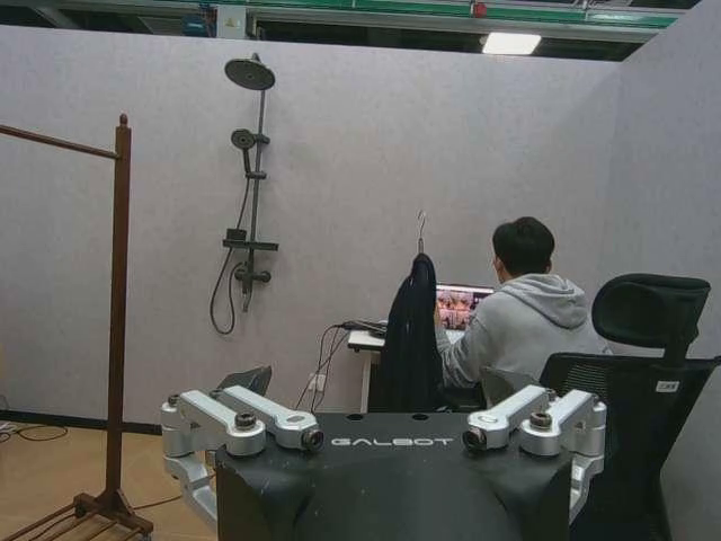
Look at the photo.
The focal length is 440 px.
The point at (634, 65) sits 2062 millimeters from the camera.
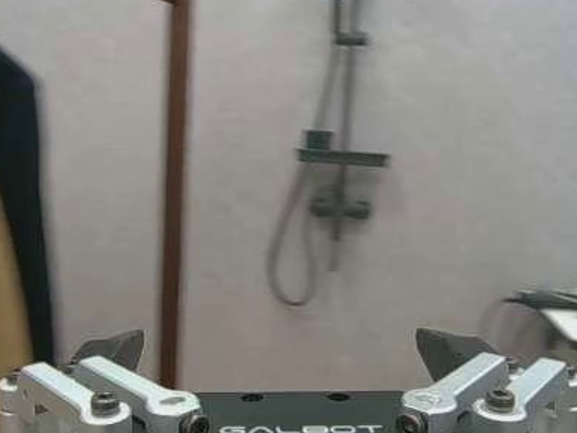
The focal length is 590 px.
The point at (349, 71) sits 1816 millimeters from the camera.
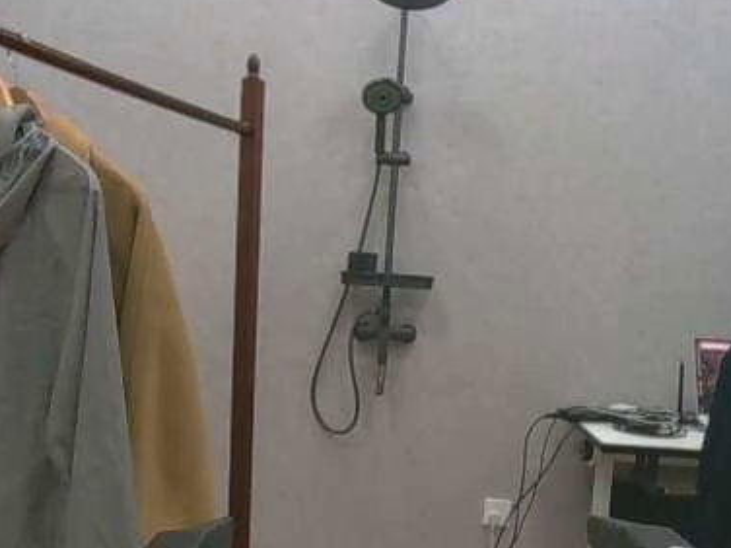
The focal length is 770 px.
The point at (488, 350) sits 2360 millimeters from the camera.
